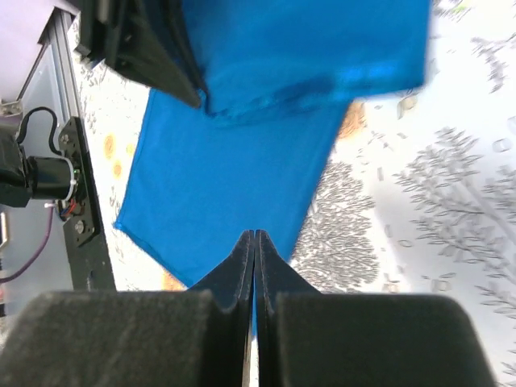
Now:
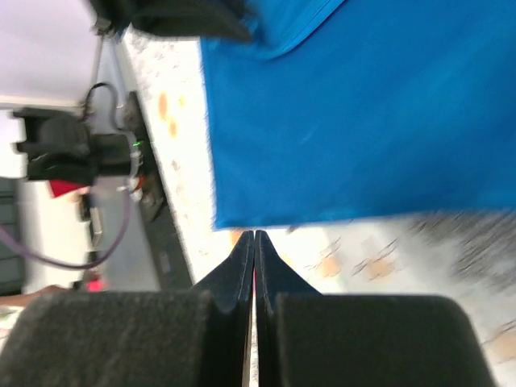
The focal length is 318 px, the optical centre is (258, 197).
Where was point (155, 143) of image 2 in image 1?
[94, 175]
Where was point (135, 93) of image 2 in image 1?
[78, 119]
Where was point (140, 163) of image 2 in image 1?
[75, 190]
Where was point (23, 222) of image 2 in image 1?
out of view
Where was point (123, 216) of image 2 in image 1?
[43, 231]
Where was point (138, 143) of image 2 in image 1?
[75, 170]
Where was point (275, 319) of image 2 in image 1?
on the gripper
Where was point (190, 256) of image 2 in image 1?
[117, 288]
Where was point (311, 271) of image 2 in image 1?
hidden
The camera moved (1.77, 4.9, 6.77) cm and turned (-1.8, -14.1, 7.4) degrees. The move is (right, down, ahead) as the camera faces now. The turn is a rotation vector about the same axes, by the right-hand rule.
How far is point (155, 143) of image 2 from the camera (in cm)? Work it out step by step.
Match in image 1: (94, 175)
Lens distortion: small
Without the rotation = (94, 175) rotated by (1.8, 14.1, -7.4) degrees = (181, 182)
Disparity in y = 182 − 143 = 39 px
Pixels from centre = 182 − 197 = -15 px
Depth = (focal length × move down − pixels from centre × move ahead) / disparity = (318 × 4.9 − (-15) × 6.77) / 39 = (1558.2 − (-101.55)) / 39 = 1659.75 / 39 = 42.6 cm
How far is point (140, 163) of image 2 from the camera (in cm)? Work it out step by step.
Match in image 1: (75, 190)
Lens distortion: small
Without the rotation = (75, 190) rotated by (1.8, 14.1, -7.4) degrees = (168, 198)
Disparity in y = 198 − 163 = 35 px
Pixels from centre = 198 − 197 = 1 px
Depth = (focal length × move down − pixels from centre × move ahead) / disparity = (318 × 4.9 − 1 × 6.77) / 35 = (1558.2 − 6.77) / 35 = 1551.43 / 35 = 44.3 cm
